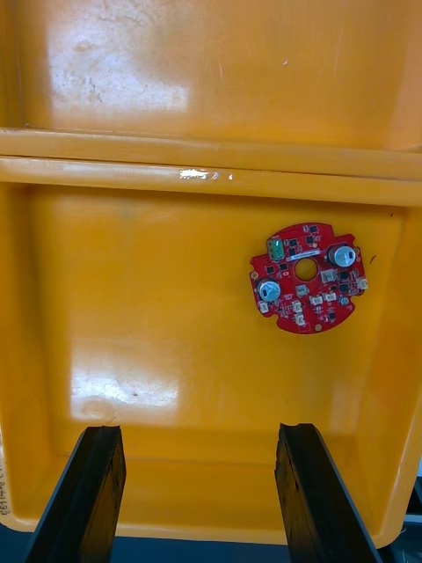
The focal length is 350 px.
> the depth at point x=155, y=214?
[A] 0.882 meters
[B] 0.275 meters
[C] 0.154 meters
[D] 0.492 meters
B
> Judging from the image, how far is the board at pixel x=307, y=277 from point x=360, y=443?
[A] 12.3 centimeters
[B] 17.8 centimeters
B
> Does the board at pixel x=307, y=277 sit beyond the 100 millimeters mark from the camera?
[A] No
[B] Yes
B
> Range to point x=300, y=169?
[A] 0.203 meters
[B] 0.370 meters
A
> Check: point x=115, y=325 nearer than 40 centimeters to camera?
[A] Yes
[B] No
A
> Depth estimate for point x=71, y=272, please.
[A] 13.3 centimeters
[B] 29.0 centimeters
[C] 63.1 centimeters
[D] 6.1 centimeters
B
